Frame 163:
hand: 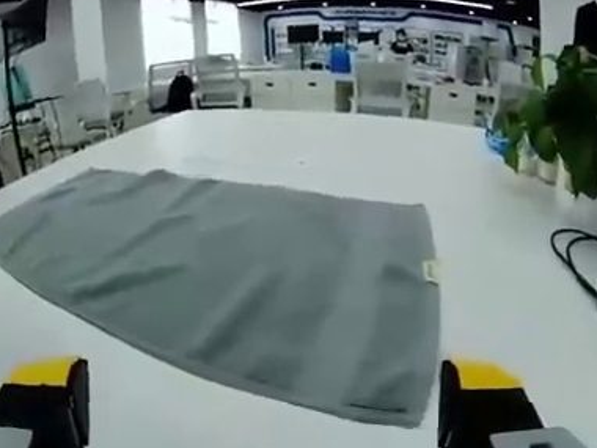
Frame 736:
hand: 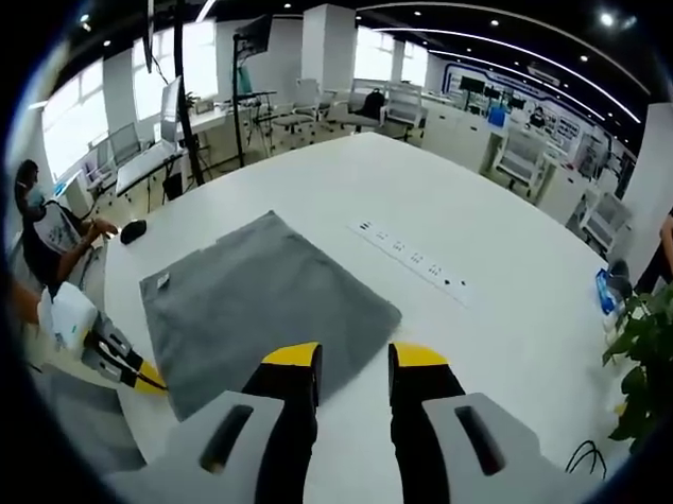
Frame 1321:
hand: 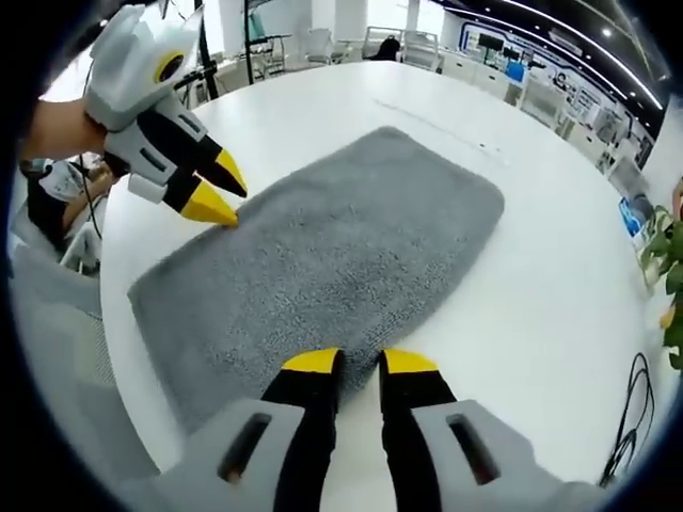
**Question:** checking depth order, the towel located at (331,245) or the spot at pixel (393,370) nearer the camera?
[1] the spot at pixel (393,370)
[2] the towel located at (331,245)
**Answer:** 1

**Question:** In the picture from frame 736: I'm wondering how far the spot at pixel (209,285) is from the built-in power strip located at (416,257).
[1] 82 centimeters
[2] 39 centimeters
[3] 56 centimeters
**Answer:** 2

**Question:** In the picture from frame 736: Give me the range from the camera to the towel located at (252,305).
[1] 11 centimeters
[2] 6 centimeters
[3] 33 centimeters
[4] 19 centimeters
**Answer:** 3

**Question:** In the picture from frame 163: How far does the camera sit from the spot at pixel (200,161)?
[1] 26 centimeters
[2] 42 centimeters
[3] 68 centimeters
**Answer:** 3

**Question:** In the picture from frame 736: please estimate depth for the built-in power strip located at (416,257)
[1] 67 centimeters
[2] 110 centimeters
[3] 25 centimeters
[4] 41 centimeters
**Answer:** 4

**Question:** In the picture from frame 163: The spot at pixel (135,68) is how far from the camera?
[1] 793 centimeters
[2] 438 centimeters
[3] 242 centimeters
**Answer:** 2

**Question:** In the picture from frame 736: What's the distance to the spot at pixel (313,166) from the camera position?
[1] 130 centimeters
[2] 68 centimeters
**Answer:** 2

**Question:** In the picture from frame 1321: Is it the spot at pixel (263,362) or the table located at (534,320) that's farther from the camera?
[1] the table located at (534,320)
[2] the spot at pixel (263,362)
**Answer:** 1

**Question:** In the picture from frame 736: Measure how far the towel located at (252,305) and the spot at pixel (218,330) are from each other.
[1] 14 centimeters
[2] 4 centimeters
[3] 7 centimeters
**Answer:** 3

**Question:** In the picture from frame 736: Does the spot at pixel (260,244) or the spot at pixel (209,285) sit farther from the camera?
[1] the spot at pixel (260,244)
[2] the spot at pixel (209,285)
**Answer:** 1

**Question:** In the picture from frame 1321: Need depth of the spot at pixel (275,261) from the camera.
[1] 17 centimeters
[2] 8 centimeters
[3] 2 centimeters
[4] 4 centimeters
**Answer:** 1

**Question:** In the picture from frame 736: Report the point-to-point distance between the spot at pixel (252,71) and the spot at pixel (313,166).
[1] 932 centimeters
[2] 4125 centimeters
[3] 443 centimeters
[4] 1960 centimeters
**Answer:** 3

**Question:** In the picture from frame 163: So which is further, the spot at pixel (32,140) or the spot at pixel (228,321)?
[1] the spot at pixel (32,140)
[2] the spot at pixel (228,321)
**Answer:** 1

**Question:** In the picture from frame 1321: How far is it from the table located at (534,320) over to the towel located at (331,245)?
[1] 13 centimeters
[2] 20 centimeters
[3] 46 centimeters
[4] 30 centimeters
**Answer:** 2

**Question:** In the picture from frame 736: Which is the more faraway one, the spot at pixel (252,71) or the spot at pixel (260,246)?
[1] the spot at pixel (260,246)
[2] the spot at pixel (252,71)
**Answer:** 2

